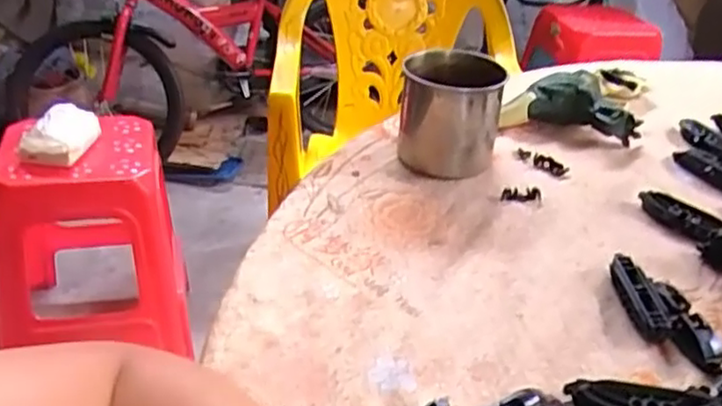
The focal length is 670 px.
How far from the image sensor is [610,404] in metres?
0.357

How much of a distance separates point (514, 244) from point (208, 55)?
161.4cm

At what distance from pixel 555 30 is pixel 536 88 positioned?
1.389 m

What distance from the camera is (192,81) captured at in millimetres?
2096

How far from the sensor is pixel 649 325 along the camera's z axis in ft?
1.436

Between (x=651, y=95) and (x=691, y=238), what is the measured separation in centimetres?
31.5

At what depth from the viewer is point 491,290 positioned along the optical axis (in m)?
0.479

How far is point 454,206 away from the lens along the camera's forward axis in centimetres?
57.4

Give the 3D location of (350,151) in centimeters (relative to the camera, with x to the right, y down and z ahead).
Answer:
(-1.0, -4.9, 63.4)

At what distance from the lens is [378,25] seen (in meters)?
1.624

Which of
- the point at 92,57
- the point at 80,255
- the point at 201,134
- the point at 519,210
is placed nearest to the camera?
the point at 519,210

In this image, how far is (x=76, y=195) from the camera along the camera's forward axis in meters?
1.109

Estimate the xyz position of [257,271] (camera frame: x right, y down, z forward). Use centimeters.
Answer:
(-7.4, 4.9, 48.0)

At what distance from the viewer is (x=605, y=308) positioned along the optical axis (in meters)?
0.469

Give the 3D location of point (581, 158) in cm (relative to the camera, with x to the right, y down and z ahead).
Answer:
(21.5, -4.3, 65.6)

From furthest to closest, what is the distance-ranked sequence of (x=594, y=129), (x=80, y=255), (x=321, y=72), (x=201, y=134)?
(x=321, y=72)
(x=201, y=134)
(x=80, y=255)
(x=594, y=129)

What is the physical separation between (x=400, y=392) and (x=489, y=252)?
0.525 ft

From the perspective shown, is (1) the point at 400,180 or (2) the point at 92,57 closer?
(1) the point at 400,180

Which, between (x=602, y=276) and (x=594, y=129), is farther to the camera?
(x=594, y=129)

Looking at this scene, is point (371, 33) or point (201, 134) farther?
point (201, 134)

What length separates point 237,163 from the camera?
6.579ft

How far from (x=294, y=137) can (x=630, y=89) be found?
0.737 meters

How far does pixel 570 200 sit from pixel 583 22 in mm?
1533
